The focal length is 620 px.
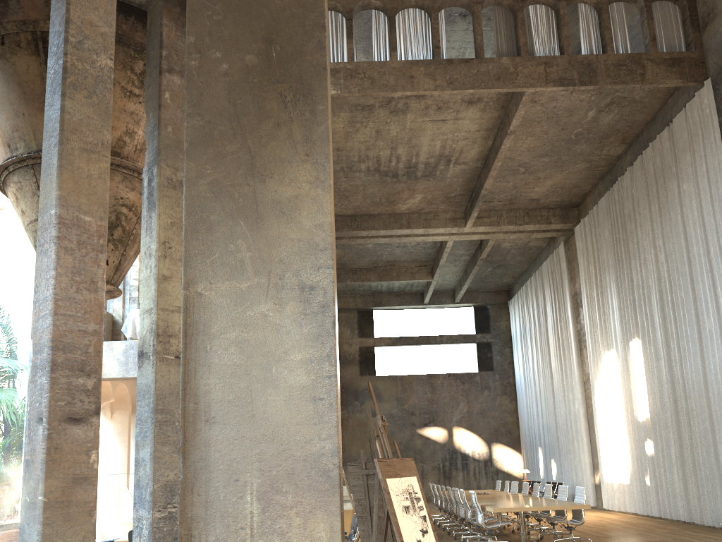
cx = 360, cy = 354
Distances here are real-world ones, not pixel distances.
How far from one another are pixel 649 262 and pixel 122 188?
12.3 m

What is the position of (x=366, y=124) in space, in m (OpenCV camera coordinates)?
(0.14, -5.37, 14.46)

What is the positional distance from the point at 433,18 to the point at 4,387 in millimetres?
44327

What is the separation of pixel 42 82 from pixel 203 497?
4.94 m

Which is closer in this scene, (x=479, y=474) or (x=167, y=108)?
(x=167, y=108)

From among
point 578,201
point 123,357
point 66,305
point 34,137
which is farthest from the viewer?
point 578,201

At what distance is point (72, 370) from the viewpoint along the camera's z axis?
366cm

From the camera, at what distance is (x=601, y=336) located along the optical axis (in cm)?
1772

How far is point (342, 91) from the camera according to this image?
40.3 ft

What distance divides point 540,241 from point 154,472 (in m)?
19.8

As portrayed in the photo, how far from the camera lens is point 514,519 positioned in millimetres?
15189

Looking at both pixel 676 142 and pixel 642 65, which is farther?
pixel 676 142

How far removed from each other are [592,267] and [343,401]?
43.5 feet

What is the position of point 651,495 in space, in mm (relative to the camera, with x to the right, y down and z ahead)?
(7093, 3442, 15149)

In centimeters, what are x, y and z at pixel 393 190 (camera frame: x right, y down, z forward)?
(93, -476, 1792)

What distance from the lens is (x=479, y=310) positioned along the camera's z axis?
1134 inches

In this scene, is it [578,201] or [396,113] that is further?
[578,201]

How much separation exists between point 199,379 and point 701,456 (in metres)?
11.9

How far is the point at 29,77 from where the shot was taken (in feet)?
21.1

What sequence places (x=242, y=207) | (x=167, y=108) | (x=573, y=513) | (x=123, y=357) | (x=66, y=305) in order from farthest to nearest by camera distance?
(x=123, y=357) → (x=573, y=513) → (x=167, y=108) → (x=242, y=207) → (x=66, y=305)

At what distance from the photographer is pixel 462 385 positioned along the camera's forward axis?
28.2 m

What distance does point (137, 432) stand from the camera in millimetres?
5517

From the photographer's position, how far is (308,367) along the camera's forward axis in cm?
434
